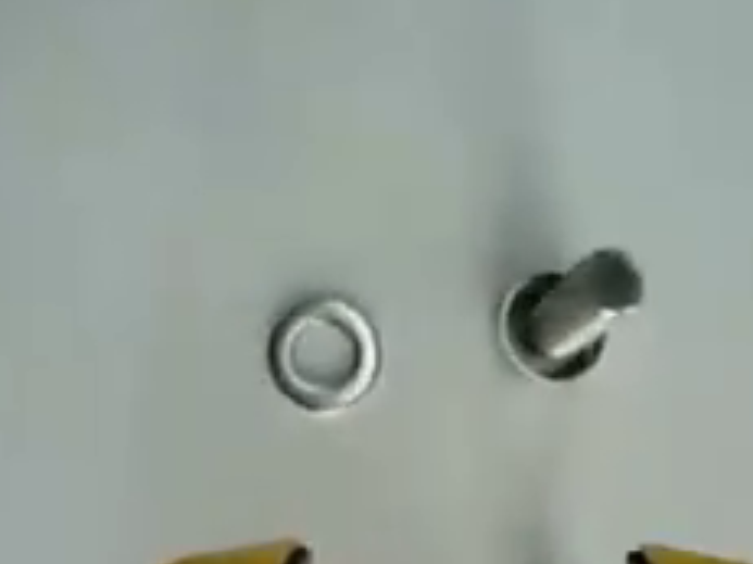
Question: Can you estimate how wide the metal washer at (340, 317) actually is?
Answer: ~35 millimeters

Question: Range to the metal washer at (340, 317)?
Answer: ~222 millimeters

